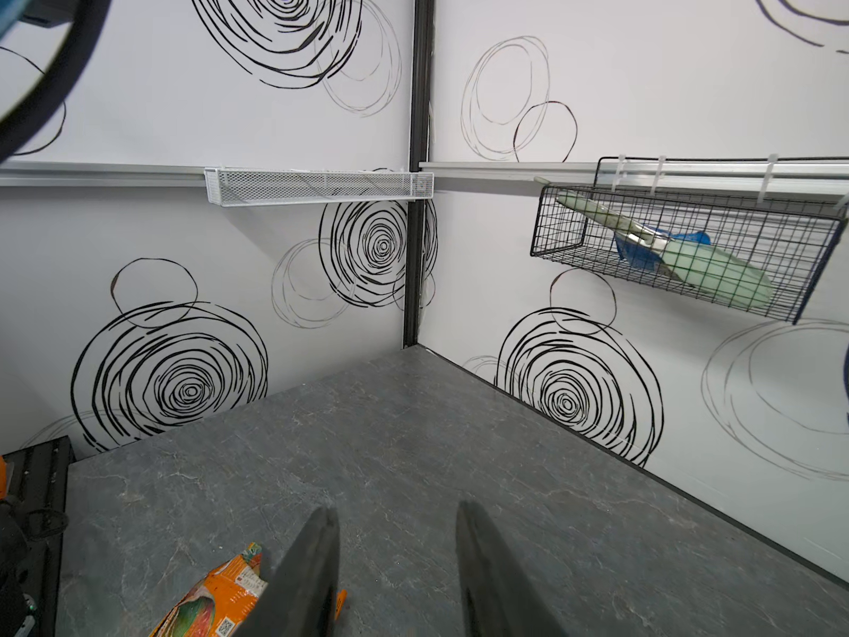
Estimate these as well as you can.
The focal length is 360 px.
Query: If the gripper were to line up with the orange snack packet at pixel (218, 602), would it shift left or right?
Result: Pretty sure it's left.
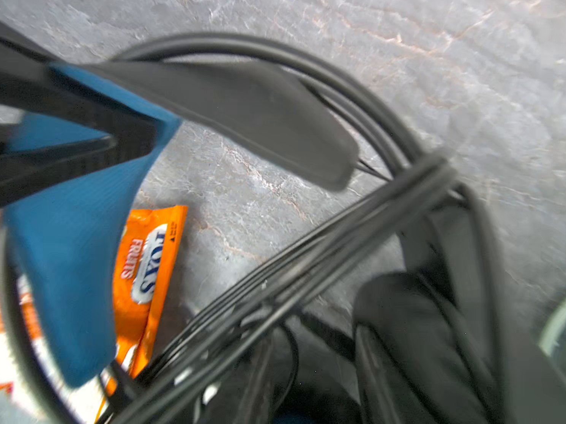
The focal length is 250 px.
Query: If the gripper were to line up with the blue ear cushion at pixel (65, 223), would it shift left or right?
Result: Pretty sure it's left.
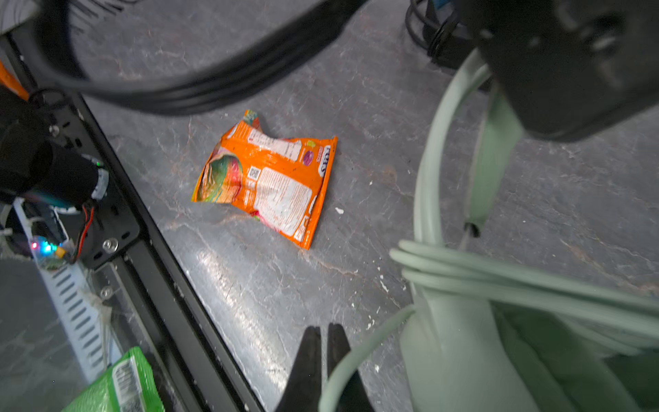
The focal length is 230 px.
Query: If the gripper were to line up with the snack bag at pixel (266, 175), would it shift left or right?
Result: Pretty sure it's left.
